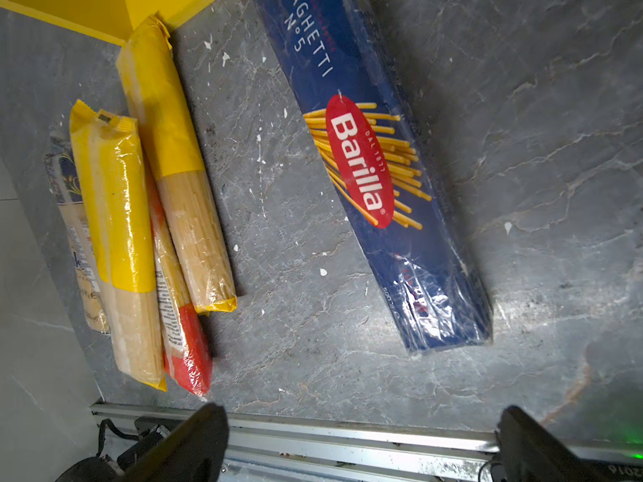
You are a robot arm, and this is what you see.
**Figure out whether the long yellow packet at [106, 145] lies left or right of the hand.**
Left, that's it.

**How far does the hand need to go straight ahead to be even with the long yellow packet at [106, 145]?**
0.202 metres from the fingertips.

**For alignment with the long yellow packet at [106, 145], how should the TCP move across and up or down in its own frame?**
You'd move 0.219 metres left and 0.056 metres up.

